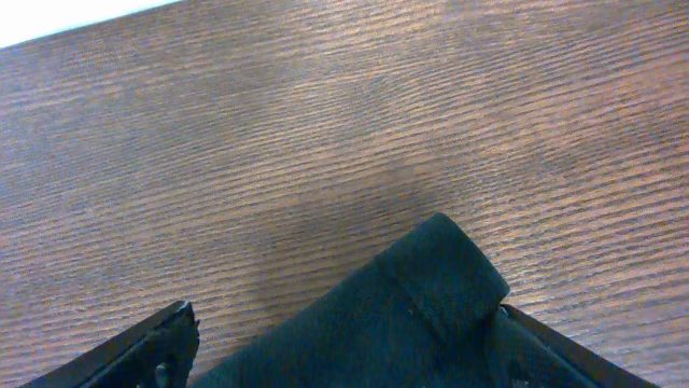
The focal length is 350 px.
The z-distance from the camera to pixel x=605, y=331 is 10 cm.
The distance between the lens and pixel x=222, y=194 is 13 cm.
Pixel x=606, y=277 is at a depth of 10 cm.
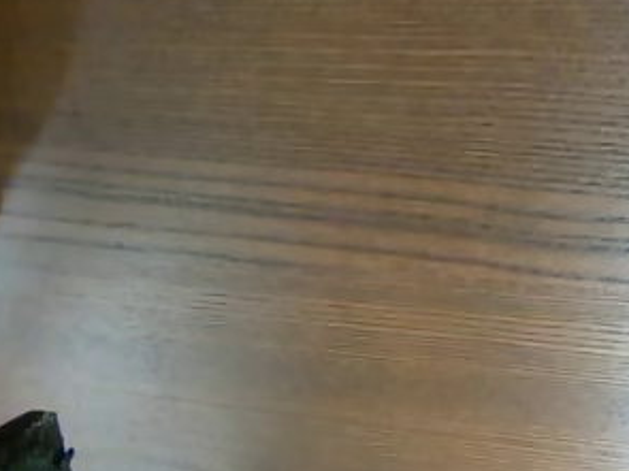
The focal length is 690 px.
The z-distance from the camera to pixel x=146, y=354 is 28 cm.
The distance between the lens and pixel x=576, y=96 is 18 cm.
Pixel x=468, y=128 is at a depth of 19 cm.
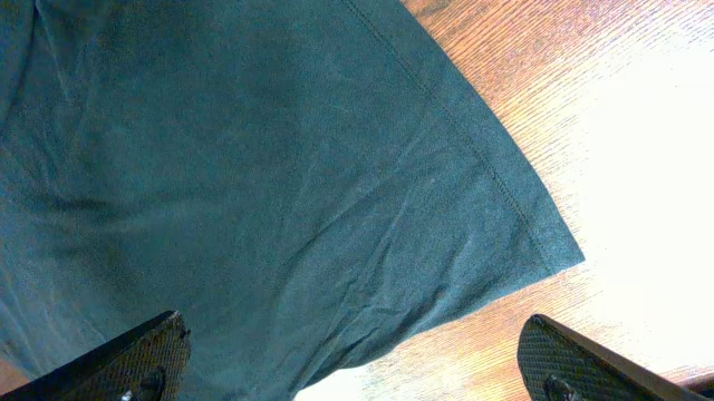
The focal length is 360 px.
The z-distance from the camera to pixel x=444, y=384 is 32 cm.
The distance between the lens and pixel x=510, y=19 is 21 cm.
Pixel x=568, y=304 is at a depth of 26 cm.
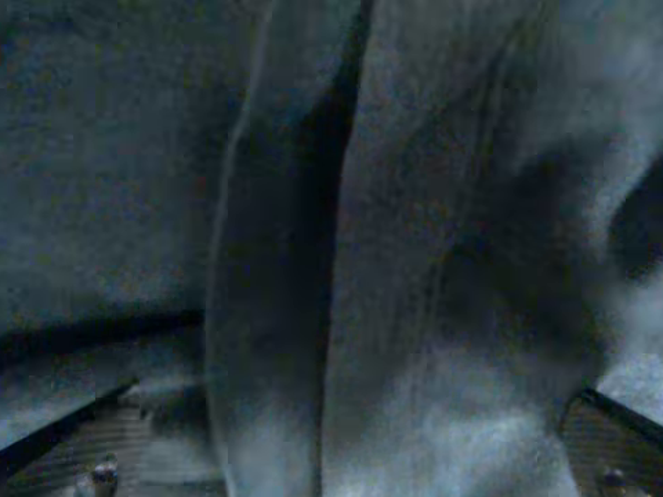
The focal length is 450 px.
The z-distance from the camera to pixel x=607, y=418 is 8 cm.
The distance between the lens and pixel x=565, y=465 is 10 cm.
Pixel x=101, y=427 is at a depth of 8 cm.
